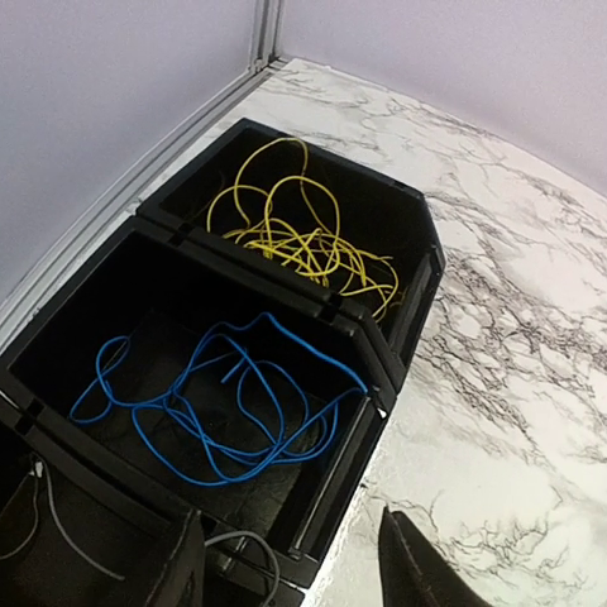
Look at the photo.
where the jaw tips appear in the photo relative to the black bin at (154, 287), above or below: Below.
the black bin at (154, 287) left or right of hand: Left.
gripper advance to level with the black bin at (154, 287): 18 centimeters.
